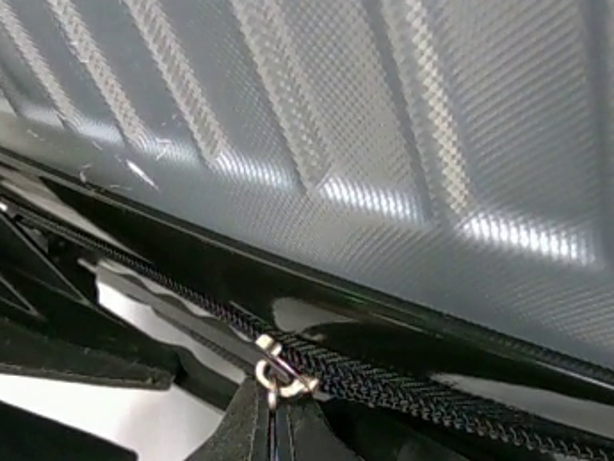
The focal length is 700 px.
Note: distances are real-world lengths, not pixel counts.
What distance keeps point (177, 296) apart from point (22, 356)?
0.158ft

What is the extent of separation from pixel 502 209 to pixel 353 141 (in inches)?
1.00

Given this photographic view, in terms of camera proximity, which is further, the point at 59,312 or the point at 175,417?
the point at 175,417

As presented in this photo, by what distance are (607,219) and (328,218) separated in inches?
1.94

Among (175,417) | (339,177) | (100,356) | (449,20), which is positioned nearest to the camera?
(449,20)

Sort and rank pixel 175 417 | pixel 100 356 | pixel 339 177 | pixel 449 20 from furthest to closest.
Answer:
pixel 175 417
pixel 100 356
pixel 339 177
pixel 449 20

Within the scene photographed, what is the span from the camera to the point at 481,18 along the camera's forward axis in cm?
8.7

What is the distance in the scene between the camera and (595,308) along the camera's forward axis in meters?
0.10

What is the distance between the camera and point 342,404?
0.14m

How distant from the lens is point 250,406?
0.12 meters

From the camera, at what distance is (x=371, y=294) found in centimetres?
13.2

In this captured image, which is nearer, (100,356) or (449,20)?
(449,20)

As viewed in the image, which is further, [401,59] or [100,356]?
[100,356]

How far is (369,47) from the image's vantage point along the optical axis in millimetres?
99

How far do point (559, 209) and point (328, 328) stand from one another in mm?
59

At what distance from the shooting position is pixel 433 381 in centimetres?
12.9

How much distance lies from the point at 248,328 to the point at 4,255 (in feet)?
0.21

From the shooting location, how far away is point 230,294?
0.16 metres

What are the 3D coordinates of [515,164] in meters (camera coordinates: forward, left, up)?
(0.097, -0.028, 0.009)

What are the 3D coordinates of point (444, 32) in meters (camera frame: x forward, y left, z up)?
(0.091, -0.017, 0.025)

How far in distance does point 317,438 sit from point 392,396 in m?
0.03

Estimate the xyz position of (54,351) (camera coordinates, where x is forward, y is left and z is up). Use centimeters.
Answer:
(15.2, 5.6, -2.7)

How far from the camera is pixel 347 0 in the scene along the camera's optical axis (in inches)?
3.80
